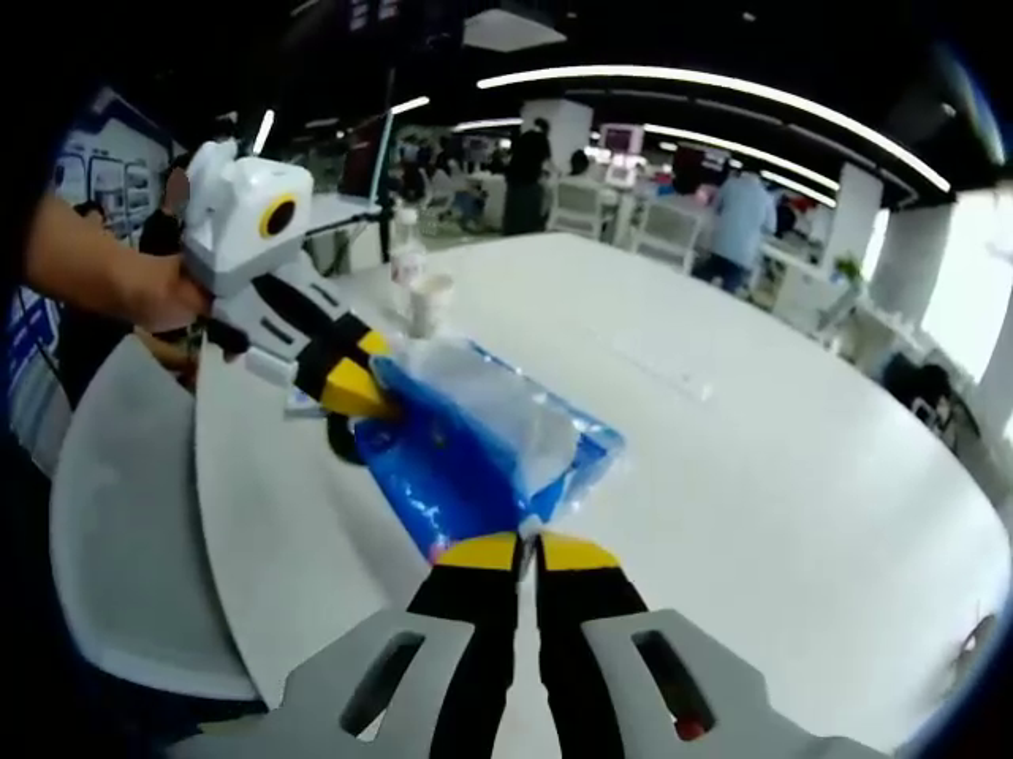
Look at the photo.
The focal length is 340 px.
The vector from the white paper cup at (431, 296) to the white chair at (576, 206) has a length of 282.4 centimeters.
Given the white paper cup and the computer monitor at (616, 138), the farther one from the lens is the computer monitor.
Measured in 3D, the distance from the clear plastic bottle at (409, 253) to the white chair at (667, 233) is 237.4 centimeters.
